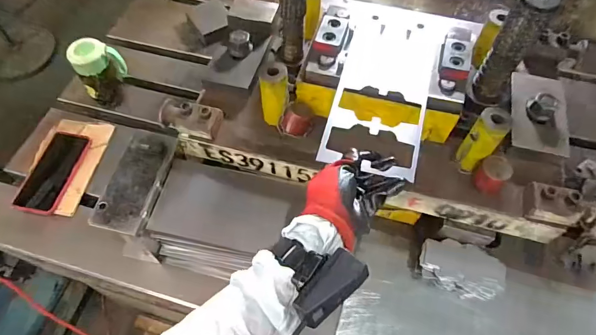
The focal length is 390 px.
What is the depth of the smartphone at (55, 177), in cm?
70.3
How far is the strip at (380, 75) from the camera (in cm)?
54.0
